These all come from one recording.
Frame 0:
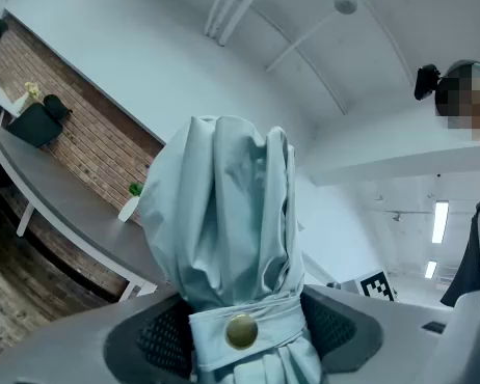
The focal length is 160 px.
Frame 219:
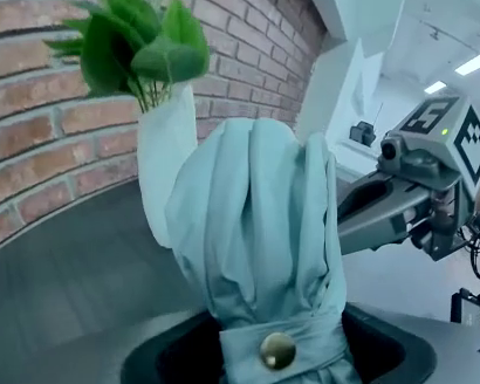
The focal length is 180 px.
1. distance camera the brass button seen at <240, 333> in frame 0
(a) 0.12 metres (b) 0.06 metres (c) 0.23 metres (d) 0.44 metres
b
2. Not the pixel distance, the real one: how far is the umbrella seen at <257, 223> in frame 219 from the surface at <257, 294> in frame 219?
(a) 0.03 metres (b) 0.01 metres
a
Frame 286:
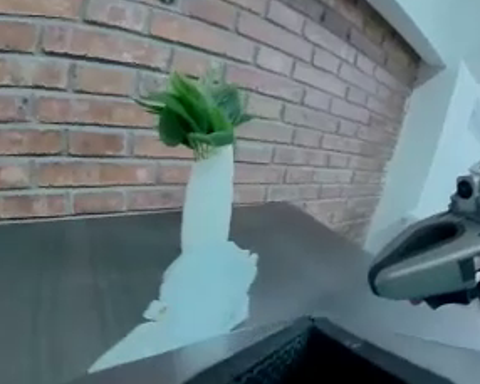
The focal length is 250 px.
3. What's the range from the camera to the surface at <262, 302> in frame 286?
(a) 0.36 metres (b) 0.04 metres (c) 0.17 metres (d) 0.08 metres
a
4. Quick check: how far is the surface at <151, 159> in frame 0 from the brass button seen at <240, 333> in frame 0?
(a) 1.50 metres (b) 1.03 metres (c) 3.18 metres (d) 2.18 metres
a
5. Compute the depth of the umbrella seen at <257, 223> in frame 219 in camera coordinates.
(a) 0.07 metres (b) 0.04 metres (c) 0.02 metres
a
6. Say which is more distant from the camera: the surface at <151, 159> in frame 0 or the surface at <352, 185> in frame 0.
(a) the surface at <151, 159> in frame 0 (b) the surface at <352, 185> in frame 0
b
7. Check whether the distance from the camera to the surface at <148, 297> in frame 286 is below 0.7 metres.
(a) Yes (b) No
a
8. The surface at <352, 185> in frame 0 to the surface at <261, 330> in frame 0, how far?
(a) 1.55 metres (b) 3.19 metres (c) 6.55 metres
b
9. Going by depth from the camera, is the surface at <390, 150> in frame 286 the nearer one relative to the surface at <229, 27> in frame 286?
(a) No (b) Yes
a
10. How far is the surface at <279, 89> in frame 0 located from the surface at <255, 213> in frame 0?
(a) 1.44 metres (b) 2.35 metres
b
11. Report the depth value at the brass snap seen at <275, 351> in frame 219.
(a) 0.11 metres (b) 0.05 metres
b
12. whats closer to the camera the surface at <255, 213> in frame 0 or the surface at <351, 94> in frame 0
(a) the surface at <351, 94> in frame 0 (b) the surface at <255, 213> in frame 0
b
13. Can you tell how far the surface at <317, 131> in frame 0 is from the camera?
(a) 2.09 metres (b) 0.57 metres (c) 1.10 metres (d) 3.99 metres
a
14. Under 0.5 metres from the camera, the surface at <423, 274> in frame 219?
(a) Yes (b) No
a
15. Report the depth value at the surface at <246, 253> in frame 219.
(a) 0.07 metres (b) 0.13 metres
a
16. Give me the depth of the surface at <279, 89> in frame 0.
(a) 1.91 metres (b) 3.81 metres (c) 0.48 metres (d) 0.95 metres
a
